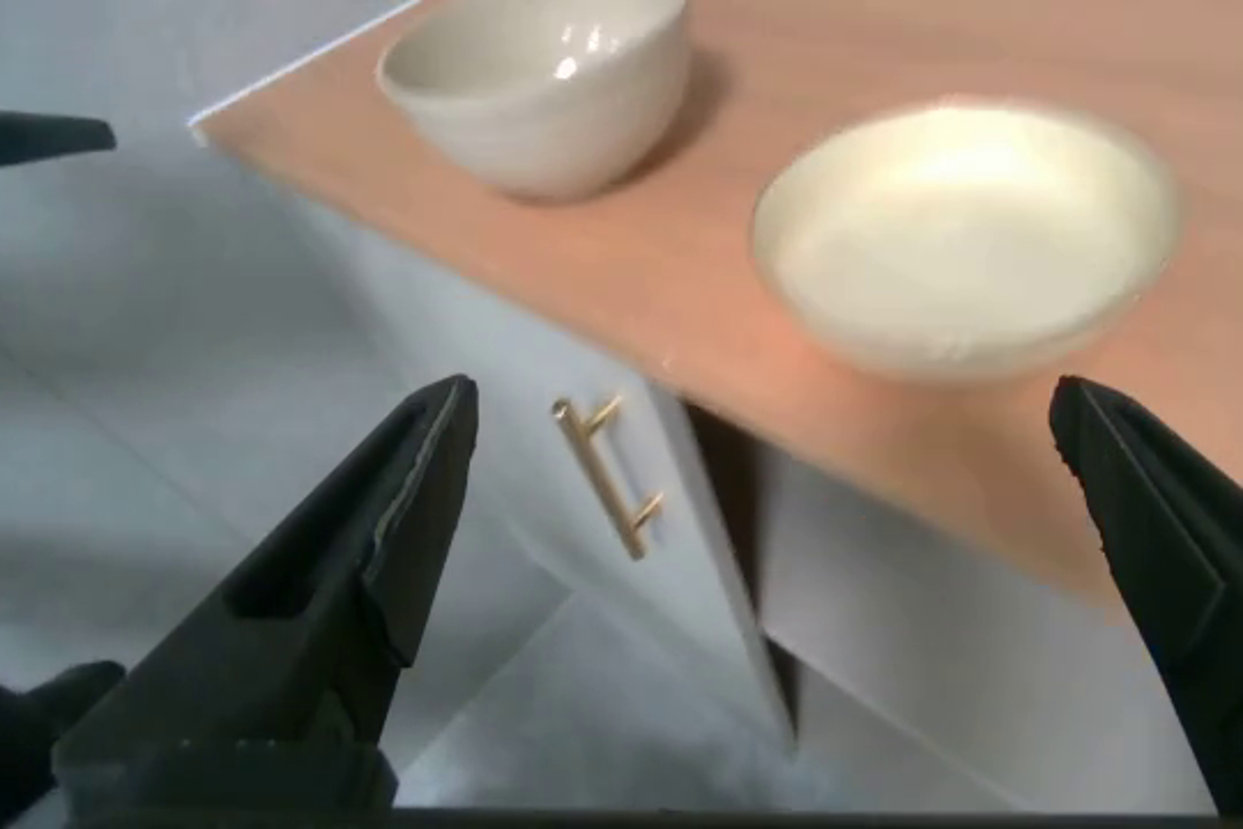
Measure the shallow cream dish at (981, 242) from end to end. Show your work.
True size ≈ 14.3 cm
Opposite edges: (753, 232), (1170, 252)
Apparent size = √((1170 - 753)² + (252 - 232)²) = 417 px
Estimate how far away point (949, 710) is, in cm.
54.8
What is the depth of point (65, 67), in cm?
48.1
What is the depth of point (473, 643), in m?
1.026
